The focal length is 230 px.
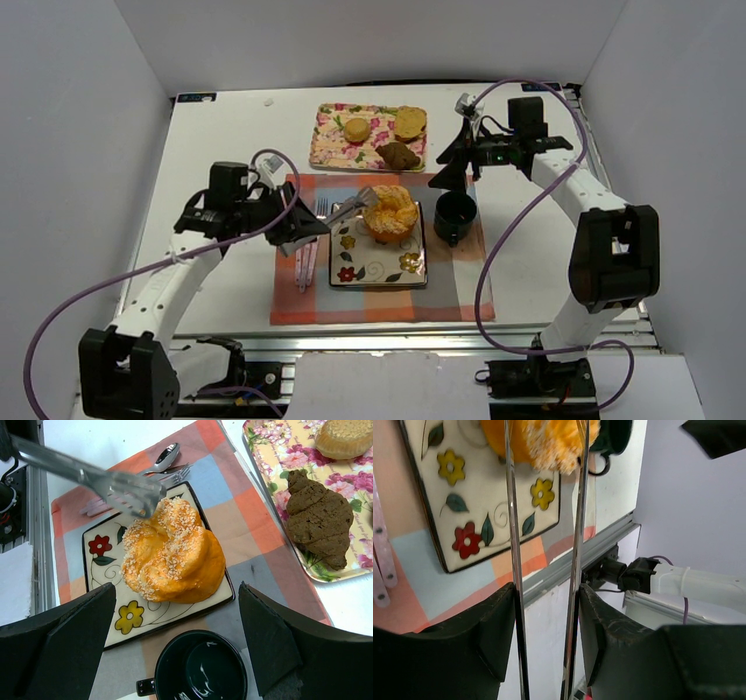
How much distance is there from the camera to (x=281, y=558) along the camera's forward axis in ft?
0.965

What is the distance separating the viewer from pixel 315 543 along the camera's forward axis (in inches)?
10.12

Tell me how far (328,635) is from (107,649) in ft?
1.011

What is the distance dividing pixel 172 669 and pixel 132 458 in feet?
1.259

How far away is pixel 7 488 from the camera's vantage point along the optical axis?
50.9 centimetres

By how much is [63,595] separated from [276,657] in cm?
39.0

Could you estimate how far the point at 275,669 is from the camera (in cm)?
9.0

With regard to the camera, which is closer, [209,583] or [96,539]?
[209,583]

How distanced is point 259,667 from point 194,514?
0.177 meters

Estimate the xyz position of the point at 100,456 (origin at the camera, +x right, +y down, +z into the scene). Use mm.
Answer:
(-187, -232, 491)

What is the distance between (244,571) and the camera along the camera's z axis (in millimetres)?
304

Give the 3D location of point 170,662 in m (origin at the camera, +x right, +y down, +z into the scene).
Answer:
(-0.017, 0.103, 0.235)

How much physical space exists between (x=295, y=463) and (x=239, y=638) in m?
0.262

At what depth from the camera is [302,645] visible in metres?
0.070

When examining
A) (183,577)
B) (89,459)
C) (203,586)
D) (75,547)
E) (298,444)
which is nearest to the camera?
(183,577)

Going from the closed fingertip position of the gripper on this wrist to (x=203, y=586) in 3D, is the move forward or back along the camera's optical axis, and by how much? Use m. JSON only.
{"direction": "forward", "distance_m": 0.115}

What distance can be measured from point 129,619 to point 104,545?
0.138 m

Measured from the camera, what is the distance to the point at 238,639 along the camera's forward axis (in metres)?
0.281

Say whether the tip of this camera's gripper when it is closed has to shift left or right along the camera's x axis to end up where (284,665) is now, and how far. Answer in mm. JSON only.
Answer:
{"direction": "right", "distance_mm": 42}

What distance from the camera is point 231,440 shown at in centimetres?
39.0

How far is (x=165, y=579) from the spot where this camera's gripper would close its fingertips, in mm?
89

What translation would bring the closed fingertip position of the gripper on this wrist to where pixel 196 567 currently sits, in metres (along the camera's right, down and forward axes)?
(0.017, -0.012, 0.088)

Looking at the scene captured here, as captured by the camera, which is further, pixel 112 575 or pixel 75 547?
pixel 75 547

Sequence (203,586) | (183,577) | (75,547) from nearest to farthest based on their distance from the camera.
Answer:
(183,577), (203,586), (75,547)

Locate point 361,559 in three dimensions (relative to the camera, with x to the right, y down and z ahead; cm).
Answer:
(20.6, -0.5, 26.6)

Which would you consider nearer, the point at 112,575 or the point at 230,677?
the point at 230,677

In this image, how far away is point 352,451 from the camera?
0.941 feet
